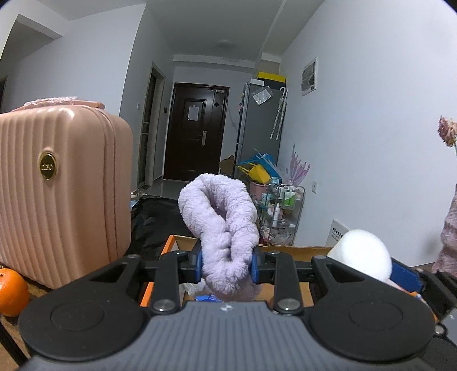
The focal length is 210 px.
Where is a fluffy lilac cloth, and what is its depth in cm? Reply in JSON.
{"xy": [230, 232], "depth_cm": 13.5}
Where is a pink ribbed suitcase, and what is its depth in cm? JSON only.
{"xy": [65, 152], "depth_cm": 15.1}
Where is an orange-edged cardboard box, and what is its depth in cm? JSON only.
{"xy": [176, 242], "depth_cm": 30.2}
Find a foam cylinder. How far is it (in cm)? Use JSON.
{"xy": [359, 249], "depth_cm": 14.0}
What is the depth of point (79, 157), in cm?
16.1
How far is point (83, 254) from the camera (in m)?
0.18
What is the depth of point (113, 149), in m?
0.22
